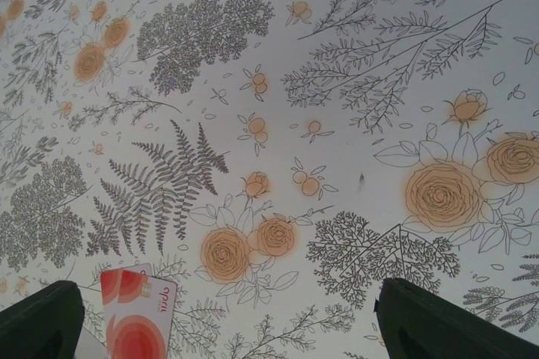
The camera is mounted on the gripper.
Prompt: Relative to my fingertips, how far to the side is the card seen at 138,313 in millimeters? A rough figure will do.
Response: left by 77

Prompt: Find the distance between the card seen at 138,313 and the camera. In millimeters, please. A rough figure will do.
Response: 260

